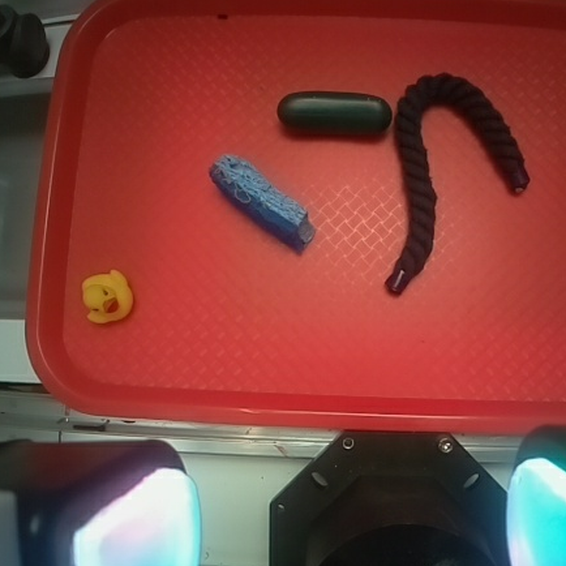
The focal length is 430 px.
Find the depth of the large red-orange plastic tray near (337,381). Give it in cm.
28 centimeters.

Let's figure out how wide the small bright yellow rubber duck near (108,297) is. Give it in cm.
3 centimeters.

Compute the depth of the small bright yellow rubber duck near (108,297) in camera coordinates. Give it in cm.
26 centimeters.

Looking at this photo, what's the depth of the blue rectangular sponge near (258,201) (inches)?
10 inches.

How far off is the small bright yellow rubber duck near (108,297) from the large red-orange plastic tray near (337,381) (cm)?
15 centimeters.

